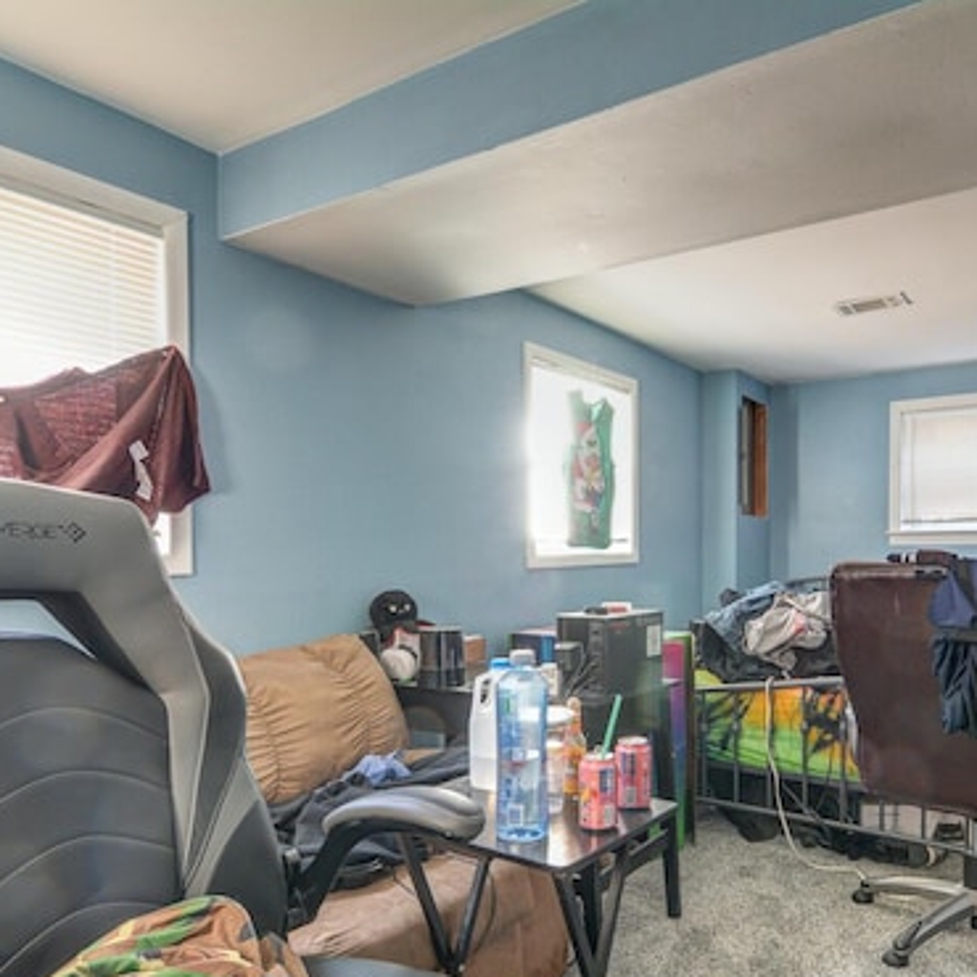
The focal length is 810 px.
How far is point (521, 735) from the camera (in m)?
1.427
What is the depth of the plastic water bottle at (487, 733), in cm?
172.7
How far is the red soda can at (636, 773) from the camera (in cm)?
146.9
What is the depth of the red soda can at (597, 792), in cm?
139.9
